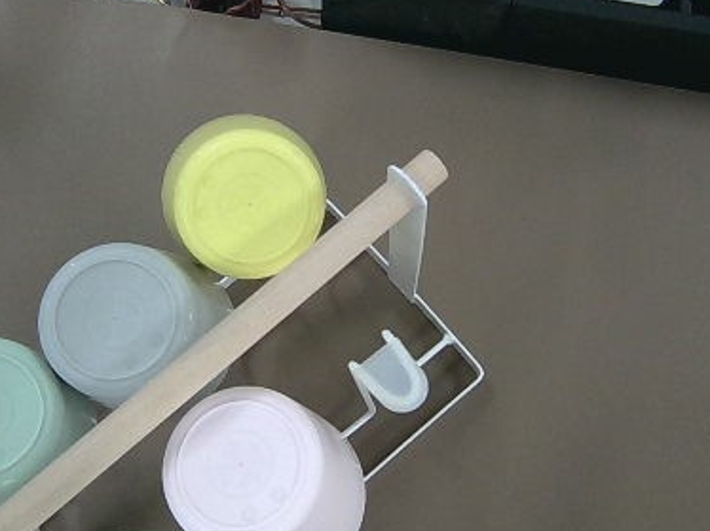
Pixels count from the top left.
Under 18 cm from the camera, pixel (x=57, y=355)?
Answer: No.
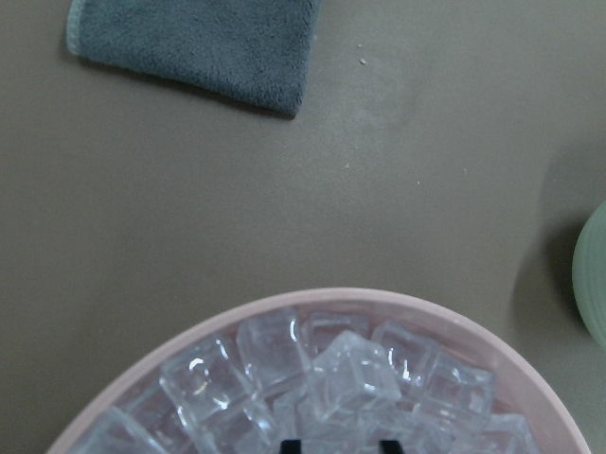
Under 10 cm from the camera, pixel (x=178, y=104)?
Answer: No.
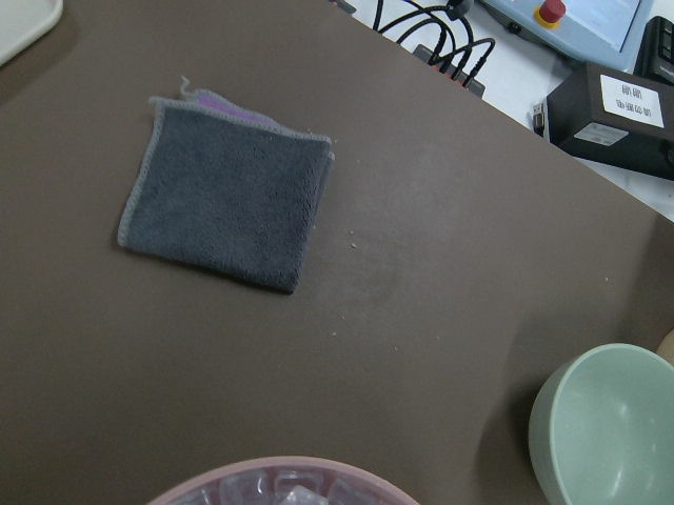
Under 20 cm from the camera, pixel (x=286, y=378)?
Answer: No.
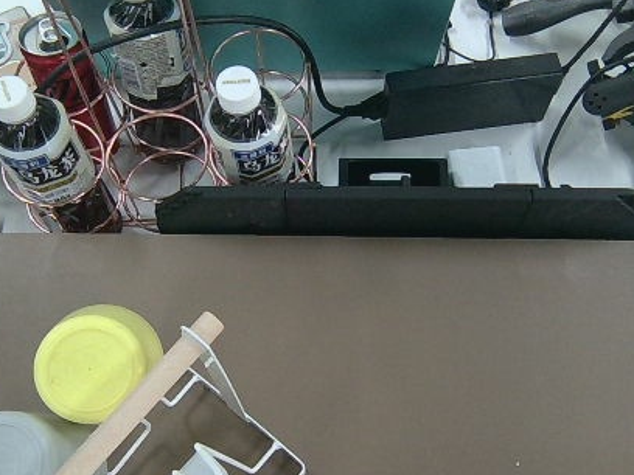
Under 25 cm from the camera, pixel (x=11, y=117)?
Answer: No.
